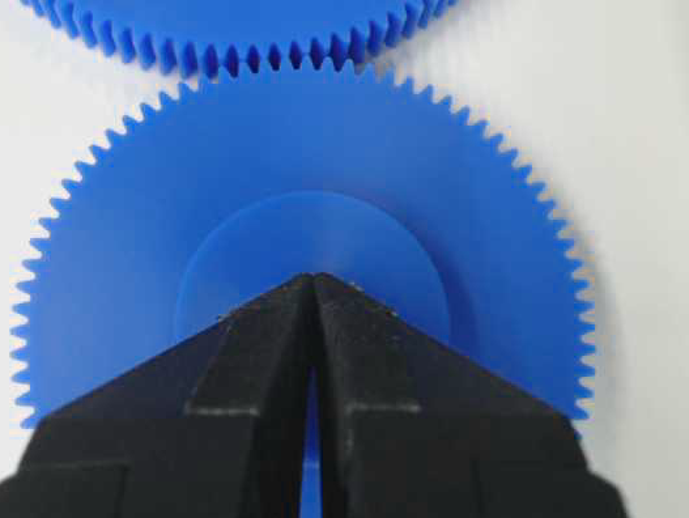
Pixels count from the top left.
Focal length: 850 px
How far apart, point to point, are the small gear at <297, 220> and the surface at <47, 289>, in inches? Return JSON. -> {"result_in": 2.1}
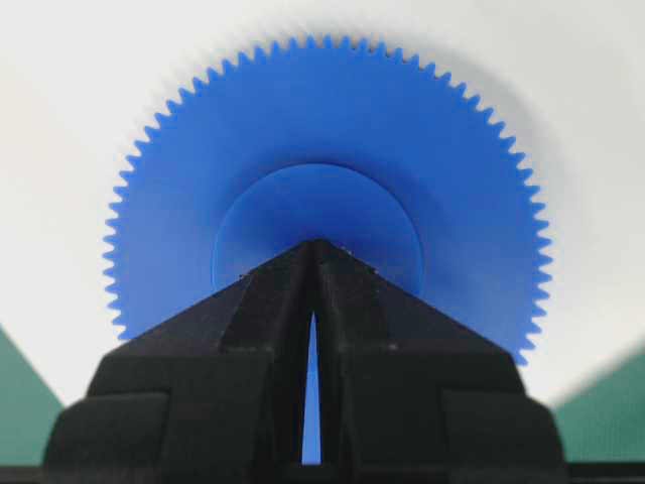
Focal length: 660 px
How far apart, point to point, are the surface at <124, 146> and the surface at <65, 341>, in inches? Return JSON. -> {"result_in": 2.7}
